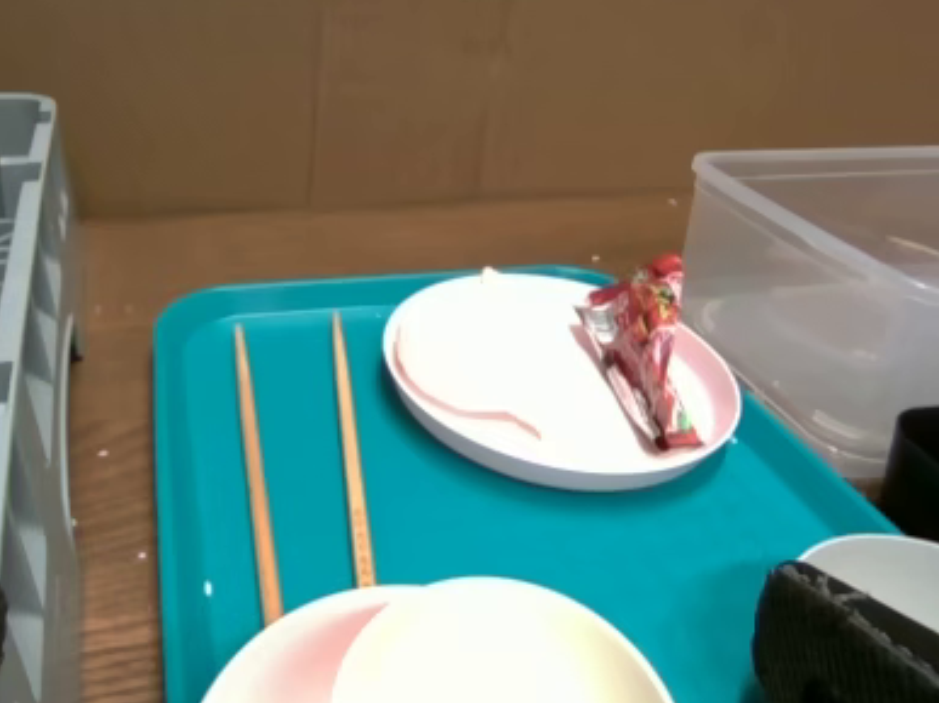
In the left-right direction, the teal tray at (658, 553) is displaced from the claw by 12cm to the right.
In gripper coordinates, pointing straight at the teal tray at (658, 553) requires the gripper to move down.
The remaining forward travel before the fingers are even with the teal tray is 18cm.
